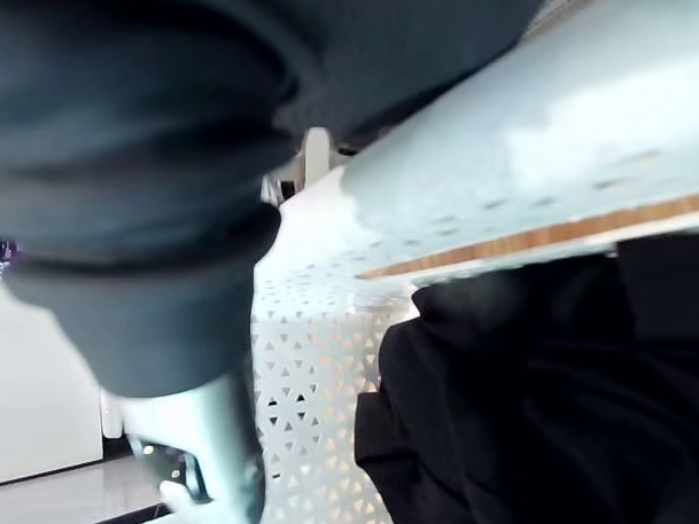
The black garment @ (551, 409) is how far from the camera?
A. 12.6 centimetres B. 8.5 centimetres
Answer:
A
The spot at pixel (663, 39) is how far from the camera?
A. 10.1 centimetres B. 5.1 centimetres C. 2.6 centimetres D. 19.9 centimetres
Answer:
B
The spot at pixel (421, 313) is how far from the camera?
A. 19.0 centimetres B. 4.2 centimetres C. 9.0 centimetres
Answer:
A
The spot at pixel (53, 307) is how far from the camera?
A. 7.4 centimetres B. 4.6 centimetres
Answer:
A
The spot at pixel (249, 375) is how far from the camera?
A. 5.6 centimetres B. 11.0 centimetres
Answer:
B
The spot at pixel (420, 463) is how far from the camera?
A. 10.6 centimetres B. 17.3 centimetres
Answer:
B
